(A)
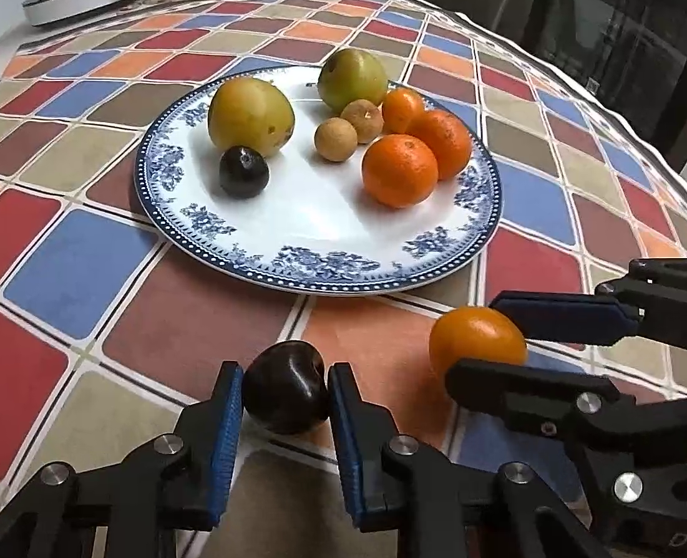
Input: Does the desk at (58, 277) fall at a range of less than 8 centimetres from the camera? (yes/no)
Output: No
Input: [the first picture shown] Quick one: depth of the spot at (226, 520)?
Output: 10.7 centimetres
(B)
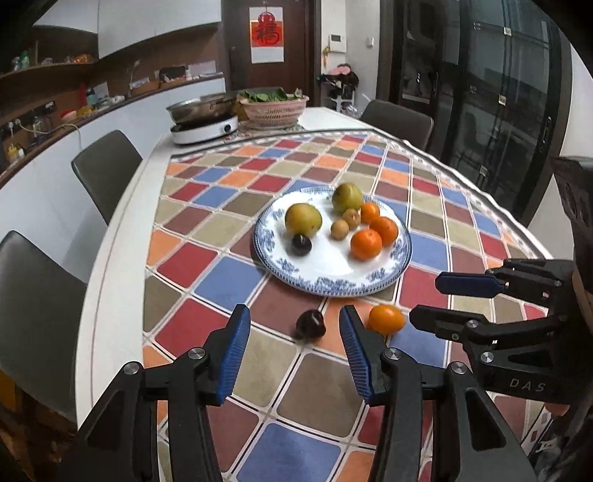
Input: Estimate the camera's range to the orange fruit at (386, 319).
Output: 19.6 centimetres
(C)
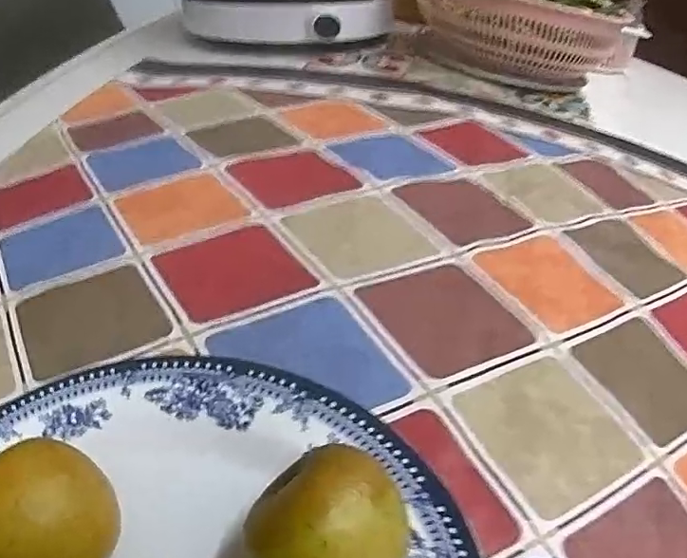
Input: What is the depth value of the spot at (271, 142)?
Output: 41.6 centimetres
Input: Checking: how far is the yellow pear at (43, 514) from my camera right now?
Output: 13.7 centimetres
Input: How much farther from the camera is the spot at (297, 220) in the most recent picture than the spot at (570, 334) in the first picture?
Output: 21.1 centimetres
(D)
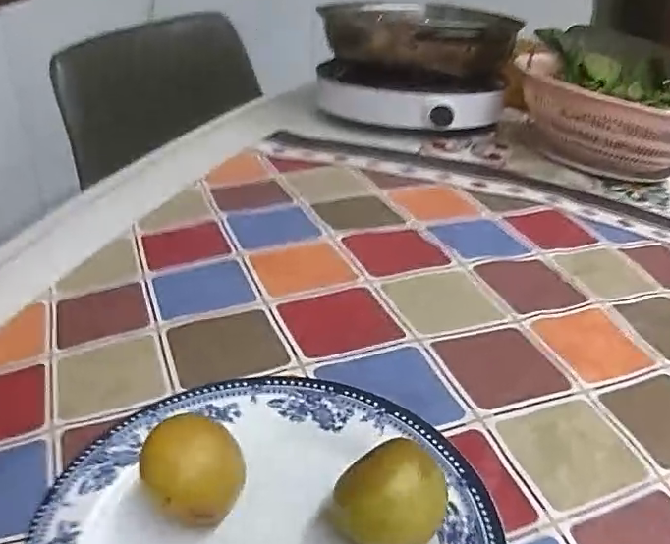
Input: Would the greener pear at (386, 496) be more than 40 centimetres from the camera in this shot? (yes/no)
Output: No
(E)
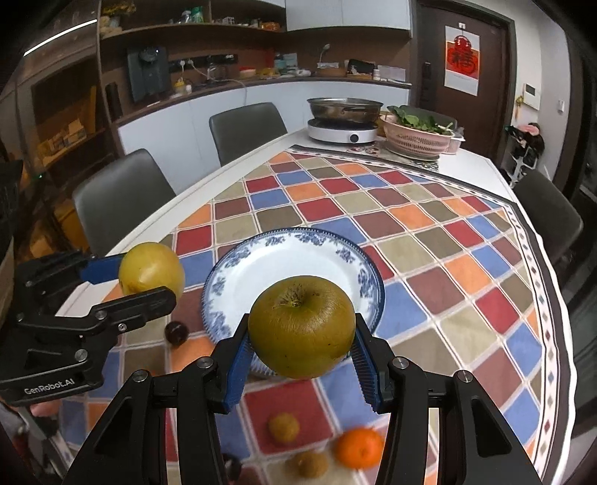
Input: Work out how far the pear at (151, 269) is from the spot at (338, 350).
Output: 10.8 centimetres
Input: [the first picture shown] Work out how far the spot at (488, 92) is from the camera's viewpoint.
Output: 34.1 centimetres
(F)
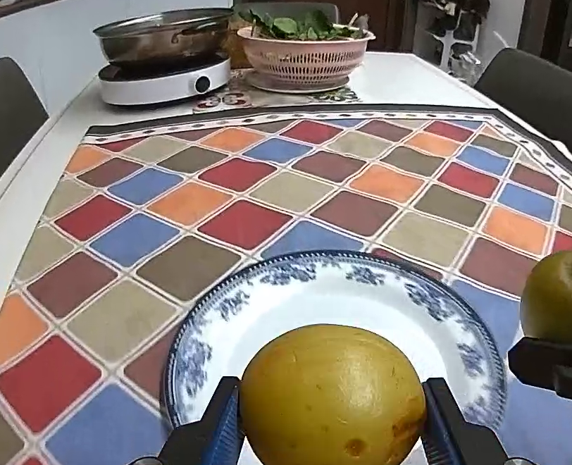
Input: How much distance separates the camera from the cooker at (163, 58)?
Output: 67.0 centimetres
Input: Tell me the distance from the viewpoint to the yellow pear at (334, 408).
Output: 8.9 centimetres
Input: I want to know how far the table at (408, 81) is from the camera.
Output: 85.9 centimetres
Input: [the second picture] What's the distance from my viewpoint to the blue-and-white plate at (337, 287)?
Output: 24.2 centimetres
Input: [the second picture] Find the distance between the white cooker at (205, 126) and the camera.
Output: 62.5 centimetres
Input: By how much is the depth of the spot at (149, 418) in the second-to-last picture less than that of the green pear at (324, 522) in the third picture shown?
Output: 9.7 centimetres
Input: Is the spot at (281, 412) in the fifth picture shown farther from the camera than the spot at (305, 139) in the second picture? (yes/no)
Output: No
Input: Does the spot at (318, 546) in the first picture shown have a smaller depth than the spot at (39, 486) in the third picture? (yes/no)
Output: Yes
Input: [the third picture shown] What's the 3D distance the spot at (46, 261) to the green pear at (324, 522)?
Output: 23.7 centimetres
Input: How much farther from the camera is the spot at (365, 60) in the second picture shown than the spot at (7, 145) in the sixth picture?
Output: 85.1 centimetres
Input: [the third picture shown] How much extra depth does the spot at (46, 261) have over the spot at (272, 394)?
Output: 8.3 centimetres
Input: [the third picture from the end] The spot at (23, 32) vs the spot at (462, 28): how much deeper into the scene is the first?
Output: 35.6 centimetres
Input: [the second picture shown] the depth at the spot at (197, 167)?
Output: 52.0 centimetres
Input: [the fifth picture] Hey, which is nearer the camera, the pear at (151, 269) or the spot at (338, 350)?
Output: The spot at (338, 350)
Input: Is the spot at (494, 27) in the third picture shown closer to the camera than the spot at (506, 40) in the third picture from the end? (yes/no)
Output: Yes
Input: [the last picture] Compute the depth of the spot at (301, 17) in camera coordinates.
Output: 84.8 centimetres
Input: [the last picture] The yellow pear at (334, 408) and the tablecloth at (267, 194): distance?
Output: 37.7 centimetres
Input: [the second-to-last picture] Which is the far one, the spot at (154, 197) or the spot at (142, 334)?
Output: The spot at (154, 197)
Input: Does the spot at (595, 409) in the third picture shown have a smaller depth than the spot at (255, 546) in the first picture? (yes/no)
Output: No
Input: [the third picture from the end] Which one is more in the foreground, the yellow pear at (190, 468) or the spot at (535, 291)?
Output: The yellow pear at (190, 468)
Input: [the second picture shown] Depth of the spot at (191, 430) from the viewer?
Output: 4.1 centimetres
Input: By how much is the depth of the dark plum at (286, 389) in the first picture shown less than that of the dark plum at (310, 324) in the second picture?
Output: 9.2 centimetres
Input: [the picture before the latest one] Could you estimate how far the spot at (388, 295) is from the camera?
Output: 26.5 centimetres
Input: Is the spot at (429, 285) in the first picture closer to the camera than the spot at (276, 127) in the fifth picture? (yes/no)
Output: Yes
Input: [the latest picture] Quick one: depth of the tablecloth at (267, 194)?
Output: 45.6 centimetres
